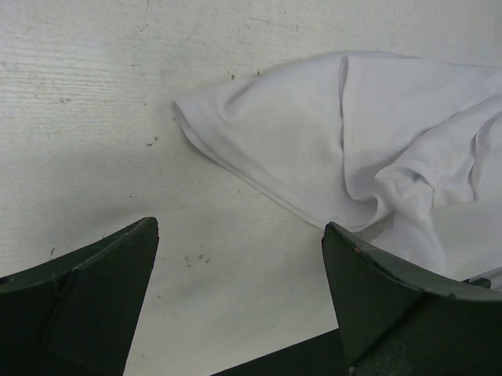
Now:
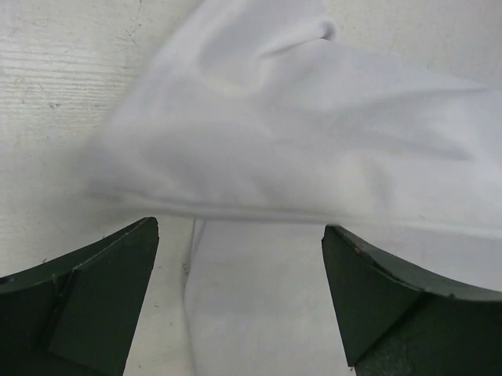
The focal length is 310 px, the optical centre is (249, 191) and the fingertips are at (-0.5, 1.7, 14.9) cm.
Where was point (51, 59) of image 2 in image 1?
[62, 56]
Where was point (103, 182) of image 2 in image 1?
[110, 176]
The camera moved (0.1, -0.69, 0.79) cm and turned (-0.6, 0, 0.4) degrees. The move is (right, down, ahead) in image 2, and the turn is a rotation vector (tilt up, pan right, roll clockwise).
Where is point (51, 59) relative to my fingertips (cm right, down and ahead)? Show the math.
Match in image 1: (62, 56)
Lens distortion: small
With the camera's turn undone = (62, 56) rotated by (0.6, 0, -0.4) degrees = (60, 53)
Parallax in x = 60 - 51 = 9 px, too small to triangulate
Depth by eye ≈ 18.2 cm
Right of the camera ≈ -11.8 cm
Down from the camera ≈ -7.9 cm
From the fingertips = (right, down, depth) - fingertips = (-11.8, -7.9, 18.2) - (-0.5, 1.7, 14.9) = (-11.3, -9.6, 3.3) cm
If I closed now, would that point be between the fingertips? no
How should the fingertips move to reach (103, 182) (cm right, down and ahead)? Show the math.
Match in image 1: (110, 176)
Lens distortion: small
With the camera's turn undone = (110, 176) rotated by (0.6, 0, -0.4) degrees = (110, 174)
Parallax in y = 174 - 182 = -8 px, too small to triangulate
Depth by eye ≈ 20.8 cm
Right of the camera = (x - centre x) · depth / focal length = (103 - 249) · 20.8 / 310 = -9.8 cm
Down from the camera = (y - centre y) · depth / focal length = (182 - 191) · 20.8 / 310 = -0.6 cm
From the fingertips = (right, down, depth) - fingertips = (-9.8, -0.6, 20.8) - (-0.5, 1.7, 14.9) = (-9.3, -2.3, 5.9) cm
If I closed now, would that point be between the fingertips? no
